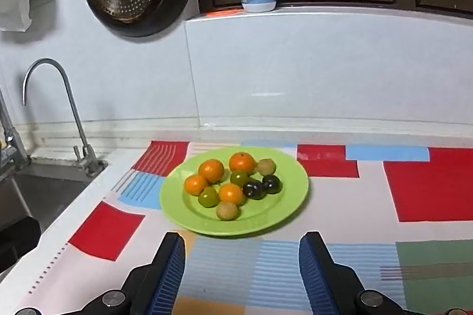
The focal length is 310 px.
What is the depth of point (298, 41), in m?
0.465
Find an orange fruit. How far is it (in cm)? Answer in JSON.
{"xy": [193, 184], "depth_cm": 44.1}
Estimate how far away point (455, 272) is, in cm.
27.3
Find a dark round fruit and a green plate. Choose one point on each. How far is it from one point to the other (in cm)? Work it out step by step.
Dark round fruit: pixel (272, 184), depth ≈ 43.1 cm
Green plate: pixel (182, 209), depth ≈ 41.3 cm
Gap in the image plane ≈ 12.7 cm
Depth gap = 43.1 − 41.3 = 1.8 cm
Straight-line distance = √(gap in the image plane² + depth gap²) = √(12.7² + 1.8²) = 12.8 cm
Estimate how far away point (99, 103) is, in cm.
61.3
